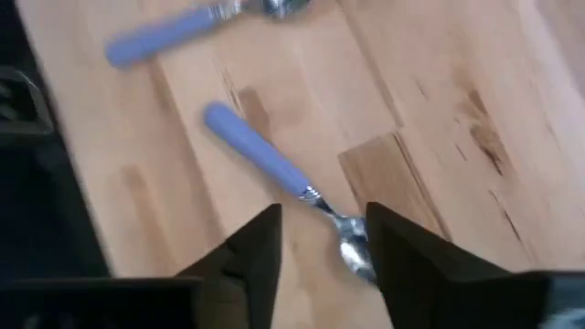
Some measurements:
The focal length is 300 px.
Whats the length of the grey-purple handle at (x=224, y=122)
Report lengths in inches. Format: JSON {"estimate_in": 3.3}
How far is the light-blue handle at (x=134, y=46) from where the picture was taken, in inches? Format: JSON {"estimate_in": 7.9}
Could you tell me the width of the light-blue handle at (x=134, y=46), in inches? Format: JSON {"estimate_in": 0.6}
For my lab report, what is the width of the grey-purple handle at (x=224, y=122), in inches? Format: JSON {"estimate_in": 0.6}
